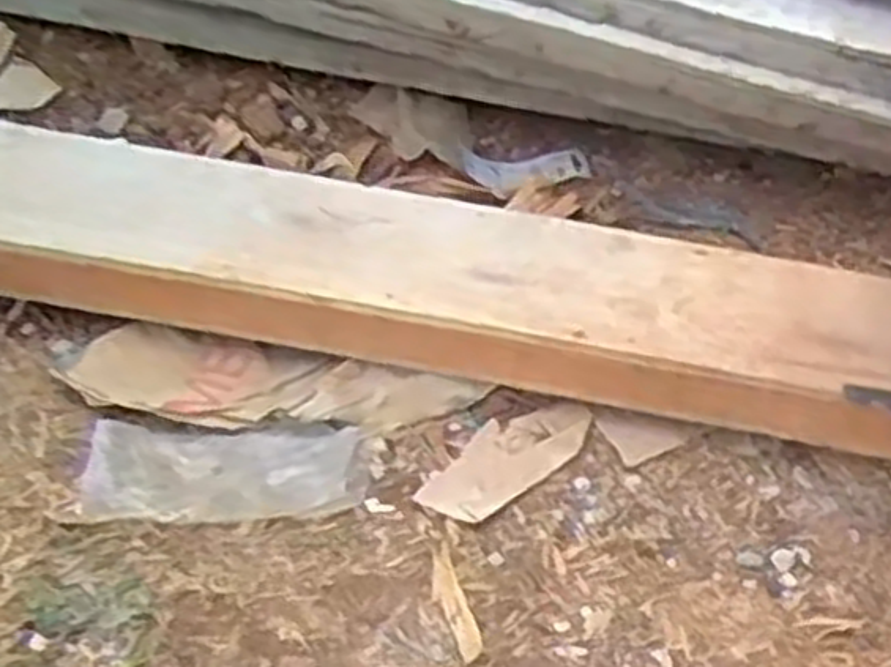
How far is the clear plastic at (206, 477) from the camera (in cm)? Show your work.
Edges: (82, 469), (366, 475)
Real span: about 24.0 cm
Apparent span = sqrt((366 - 82)^2 + (475 - 469)^2) = 284 px
Focal length: about 1200 px
Depth = focal length * real span / apparent span = 1200 * 24.0 / 284 = 101.4 cm
